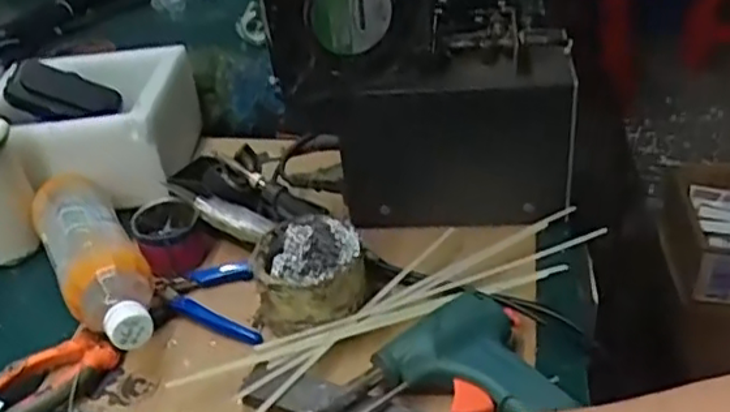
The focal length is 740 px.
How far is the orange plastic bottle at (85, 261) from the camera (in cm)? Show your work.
Edge pixels: (48, 180), (142, 345)
Physical span ≈ 15.1 cm
Apparent span = √((142 - 48)² + (345 - 180)²) = 190 px
Depth = focal length × physical span / apparent span = 740 × 15.1 / 190 = 58.8 cm
